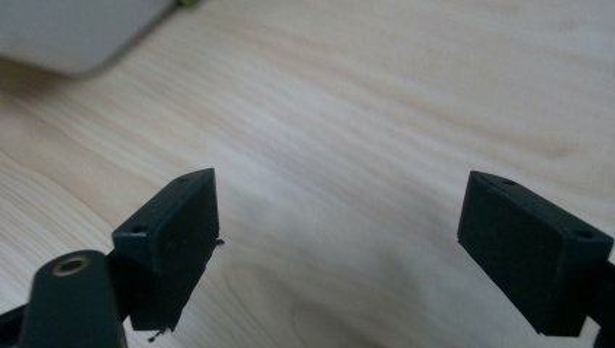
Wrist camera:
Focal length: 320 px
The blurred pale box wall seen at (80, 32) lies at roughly 155 mm from the camera.
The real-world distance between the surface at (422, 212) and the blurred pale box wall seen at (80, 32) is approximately 184 mm.
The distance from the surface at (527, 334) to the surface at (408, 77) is 127 mm.
